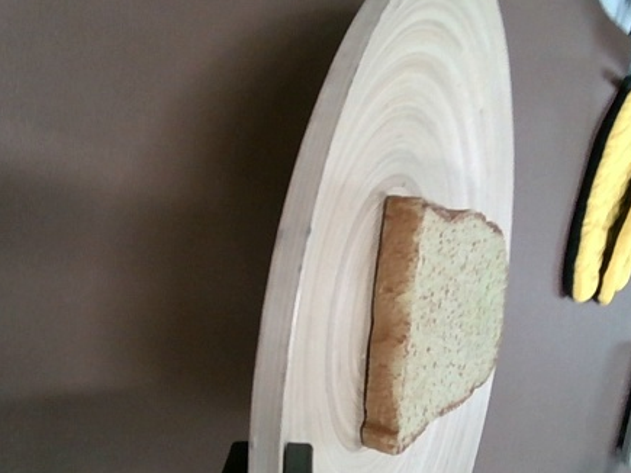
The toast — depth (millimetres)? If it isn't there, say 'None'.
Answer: Roughly 278mm.
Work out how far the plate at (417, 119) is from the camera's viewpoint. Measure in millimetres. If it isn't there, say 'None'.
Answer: Roughly 263mm.
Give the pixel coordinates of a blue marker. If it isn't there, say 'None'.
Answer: None
